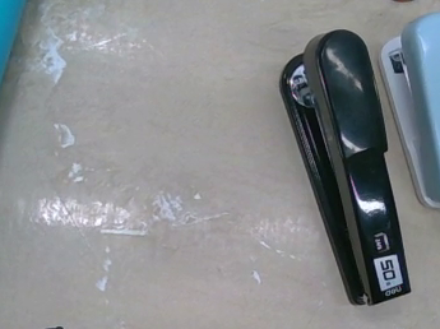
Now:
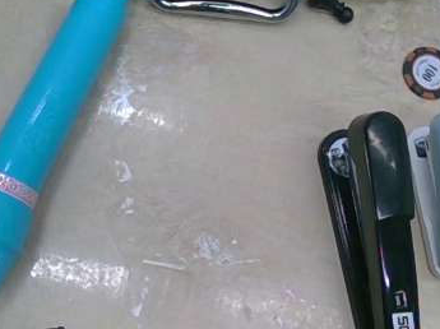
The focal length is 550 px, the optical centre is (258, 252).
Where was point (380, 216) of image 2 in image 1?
[351, 151]
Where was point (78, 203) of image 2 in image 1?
[21, 177]
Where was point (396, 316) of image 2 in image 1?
[378, 261]
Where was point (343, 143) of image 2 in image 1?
[304, 70]
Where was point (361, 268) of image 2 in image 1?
[338, 210]
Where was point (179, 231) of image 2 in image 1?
[135, 193]
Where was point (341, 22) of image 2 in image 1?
out of view
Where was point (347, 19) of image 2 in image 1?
out of view
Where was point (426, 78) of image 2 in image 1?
out of view
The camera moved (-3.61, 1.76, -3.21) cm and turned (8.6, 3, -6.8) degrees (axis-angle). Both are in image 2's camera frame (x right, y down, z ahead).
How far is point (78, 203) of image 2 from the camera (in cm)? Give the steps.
Same point in image 1: (21, 177)
Lens distortion: small
Without the rotation = (21, 177) rotated by (-8.6, -3, 6.8) degrees = (-5, 230)
Disparity in x = -5 - 78 = -83 px
Pixels from centre = -5 - 258 = -263 px
Depth = (focal length · move right - pixels from centre · move ahead) / disparity = (550 · (-3.61) - (-263) · (-3.21)) / (-83) = (-1985.5 - 844.23) / (-83) = -2829.73 / (-83) = 34.1 cm
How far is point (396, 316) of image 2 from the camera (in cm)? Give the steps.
Same point in image 1: (378, 261)
Lens distortion: small
Without the rotation = (378, 261) rotated by (-8.6, -3, 6.8) degrees = (343, 356)
Disparity in x = 343 - 396 = -53 px
Pixels from centre = 343 - 258 = 85 px
Depth = (focal length · move right - pixels from centre · move ahead) / disparity = (550 · (-3.61) - 85 · (-3.21)) / (-53) = (-1985.5 - (-272.85)) / (-53) = -1712.65 / (-53) = 32.3 cm
